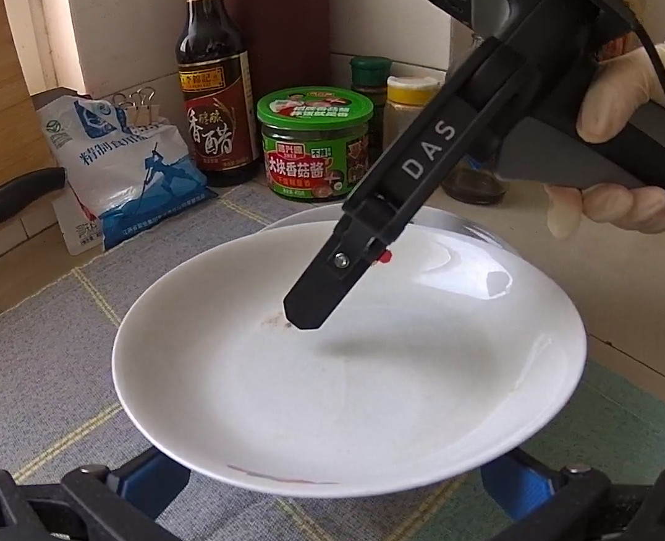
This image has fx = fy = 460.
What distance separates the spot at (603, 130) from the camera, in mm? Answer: 152 mm from the camera.
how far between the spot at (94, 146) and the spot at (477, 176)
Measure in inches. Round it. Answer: The distance is about 13 in.
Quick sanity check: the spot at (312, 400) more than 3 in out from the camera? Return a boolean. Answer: true
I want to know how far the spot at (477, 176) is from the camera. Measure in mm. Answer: Approximately 387 mm.
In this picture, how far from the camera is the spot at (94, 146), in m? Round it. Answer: Roughly 0.36 m from the viewpoint.
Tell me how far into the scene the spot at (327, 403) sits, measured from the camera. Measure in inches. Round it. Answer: That's 6 in.
